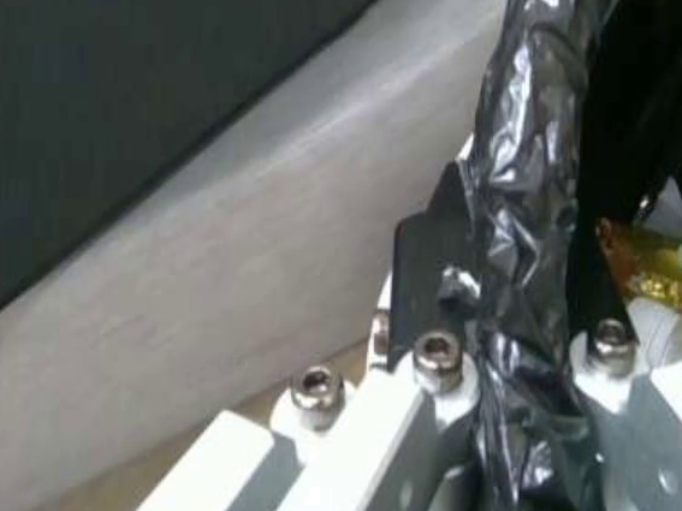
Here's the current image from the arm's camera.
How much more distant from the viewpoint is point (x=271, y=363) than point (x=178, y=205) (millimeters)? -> Approximately 92 mm.
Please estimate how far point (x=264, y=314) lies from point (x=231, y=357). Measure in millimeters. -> Approximately 37 mm.
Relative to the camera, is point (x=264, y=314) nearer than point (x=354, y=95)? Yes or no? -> No.
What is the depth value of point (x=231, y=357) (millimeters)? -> Approximately 372 mm.
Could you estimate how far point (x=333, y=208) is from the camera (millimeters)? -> Approximately 314 mm.
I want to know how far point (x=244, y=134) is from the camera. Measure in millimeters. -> Approximately 290 mm.
